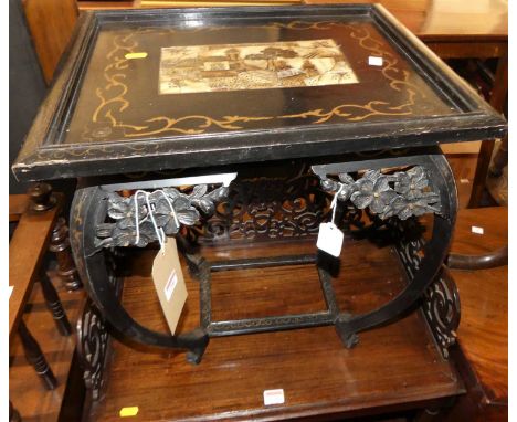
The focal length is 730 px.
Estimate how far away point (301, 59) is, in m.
0.953
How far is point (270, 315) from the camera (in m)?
1.097
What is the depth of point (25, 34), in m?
1.121
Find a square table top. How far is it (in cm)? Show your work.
Location: (245, 91)
Edge pixels: (46, 101), (461, 81)
Size in pixels = √((461 - 46)² + (101 - 81)²) = 415 px
Physical size ≈ 49.4 cm
Distance from the camera = focal length · physical size / size in pixels = 730 · 49.4 / 415 = 86.9 cm
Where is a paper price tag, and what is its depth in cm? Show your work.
Location: (169, 283)
Edge pixels: (166, 238), (173, 333)
Size in pixels = √((173 - 166)² + (333 - 238)²) = 95 px
Physical size ≈ 11.1 cm
Distance from the camera = focal length · physical size / size in pixels = 730 · 11.1 / 95 = 85.3 cm
